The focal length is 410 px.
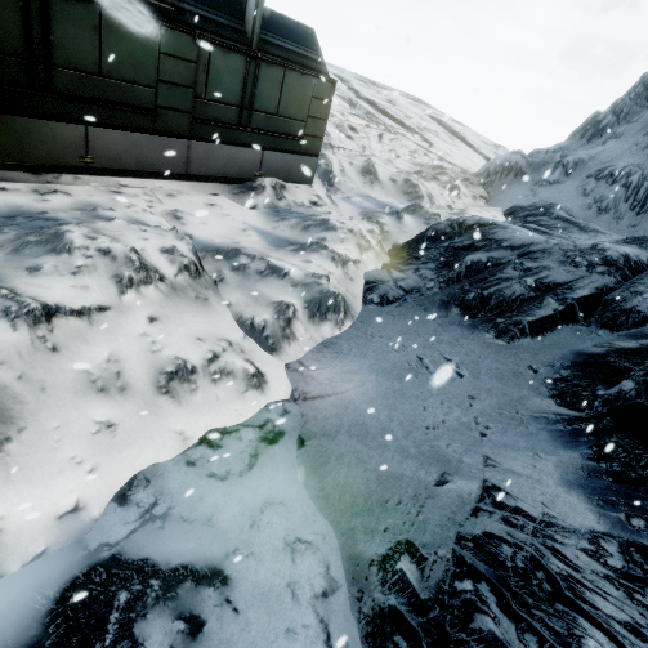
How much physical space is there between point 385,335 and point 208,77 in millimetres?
5948

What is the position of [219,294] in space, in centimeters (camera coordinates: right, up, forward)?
(-155, 46, 639)

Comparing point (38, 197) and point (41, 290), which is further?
point (38, 197)

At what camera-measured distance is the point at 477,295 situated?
737 cm

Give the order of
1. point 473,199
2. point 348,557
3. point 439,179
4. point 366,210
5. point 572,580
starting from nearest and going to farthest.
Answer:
point 572,580 → point 348,557 → point 366,210 → point 439,179 → point 473,199

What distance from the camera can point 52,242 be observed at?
5123 mm

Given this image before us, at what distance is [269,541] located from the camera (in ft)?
12.6

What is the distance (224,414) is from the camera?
16.1 ft

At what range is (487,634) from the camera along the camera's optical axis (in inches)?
116

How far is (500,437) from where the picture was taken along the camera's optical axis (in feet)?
16.2

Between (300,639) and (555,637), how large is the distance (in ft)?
6.02

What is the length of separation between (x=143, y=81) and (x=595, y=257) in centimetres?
925

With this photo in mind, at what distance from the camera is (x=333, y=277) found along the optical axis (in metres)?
7.47

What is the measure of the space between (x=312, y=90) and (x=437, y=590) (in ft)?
32.4

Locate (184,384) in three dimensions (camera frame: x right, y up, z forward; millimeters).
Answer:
(-1541, -671, 4813)

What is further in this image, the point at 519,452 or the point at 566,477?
the point at 519,452

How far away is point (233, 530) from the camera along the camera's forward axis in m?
3.93

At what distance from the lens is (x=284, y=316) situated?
6131 mm

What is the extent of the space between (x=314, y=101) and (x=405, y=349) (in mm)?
6785

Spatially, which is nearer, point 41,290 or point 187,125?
point 41,290

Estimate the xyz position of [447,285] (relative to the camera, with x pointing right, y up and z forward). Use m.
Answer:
(2.46, 0.77, 7.93)

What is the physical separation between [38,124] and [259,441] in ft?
19.9

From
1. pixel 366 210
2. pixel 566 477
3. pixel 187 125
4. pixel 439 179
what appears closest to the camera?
pixel 566 477
